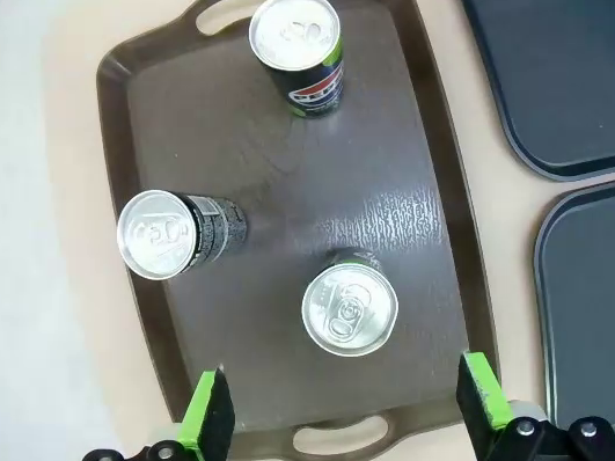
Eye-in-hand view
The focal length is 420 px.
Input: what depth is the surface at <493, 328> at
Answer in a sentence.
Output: The scene depth at the surface at <493, 328> is 0.313 metres.
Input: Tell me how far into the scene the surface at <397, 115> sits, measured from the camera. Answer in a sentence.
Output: The surface at <397, 115> sits 0.330 metres from the camera.
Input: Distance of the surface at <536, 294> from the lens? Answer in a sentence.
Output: The z-distance from the camera to the surface at <536, 294> is 0.326 metres.
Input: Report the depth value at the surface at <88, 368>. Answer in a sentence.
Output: Judging by eye, the surface at <88, 368> is 0.385 metres from the camera.
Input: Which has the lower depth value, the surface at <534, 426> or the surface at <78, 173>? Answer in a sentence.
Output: From the camera's viewpoint, the closer of the surface at <534, 426> and the surface at <78, 173> is the surface at <534, 426>.
